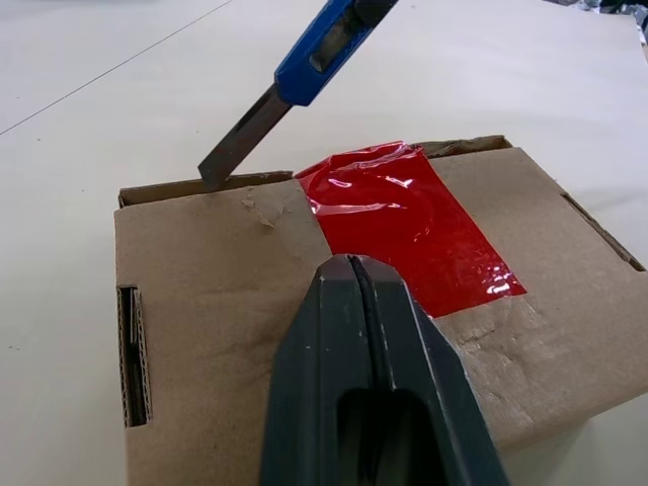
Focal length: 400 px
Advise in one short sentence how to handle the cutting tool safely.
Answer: Hold it by its blue handle and keep clear of the exposed blade.
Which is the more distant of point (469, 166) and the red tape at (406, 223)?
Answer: point (469, 166)
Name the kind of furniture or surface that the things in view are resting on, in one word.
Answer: Table
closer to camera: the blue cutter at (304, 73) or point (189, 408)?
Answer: point (189, 408)
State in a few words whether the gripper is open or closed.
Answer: Closed, jaws together
